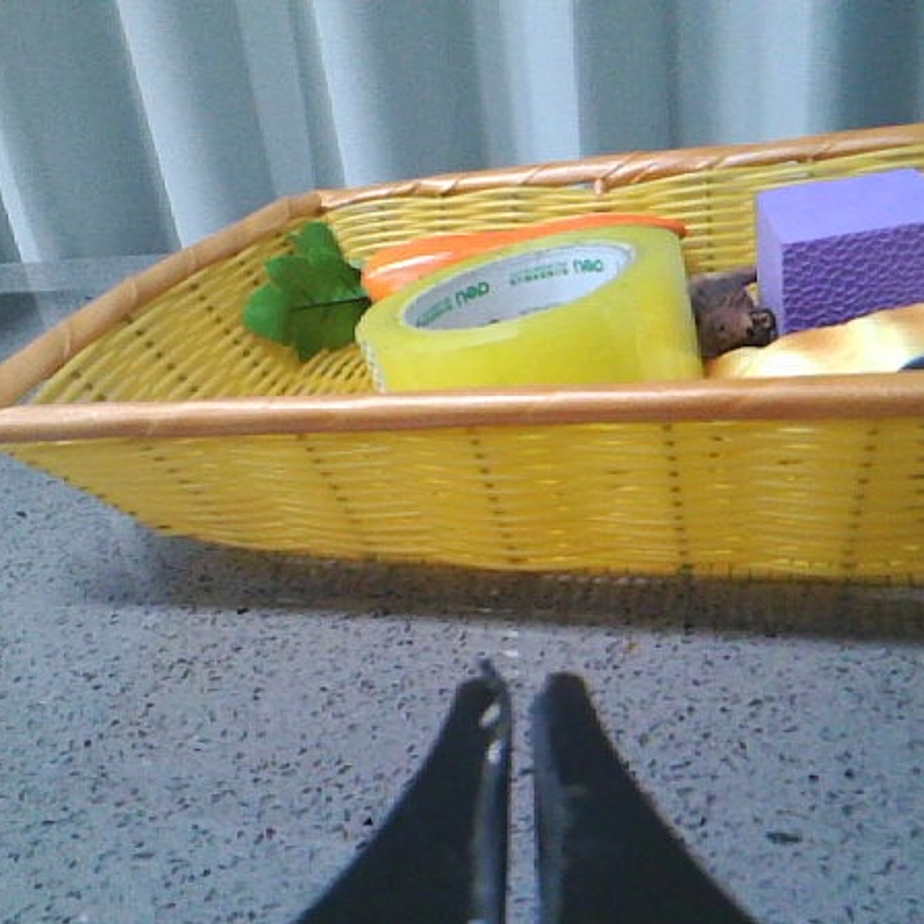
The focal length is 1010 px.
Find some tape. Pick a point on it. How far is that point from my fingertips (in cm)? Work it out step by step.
Where the fingertips would meet: at (515, 747), depth ≈ 11.7 cm
Tape: at (586, 308), depth ≈ 30.3 cm
Ahead = object depth − fingertip depth = 30.3 − 11.7 = 18.6 cm
Right of the fingertips ≈ 2.3 cm
Down from the fingertips ≈ -8.1 cm
Straight-line distance = √(ahead² + right² + down²) = √(18.6² + 2.3² + (-8.1)²) = 20.4 cm
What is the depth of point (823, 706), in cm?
22.9
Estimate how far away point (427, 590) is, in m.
0.29
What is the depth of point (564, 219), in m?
0.45
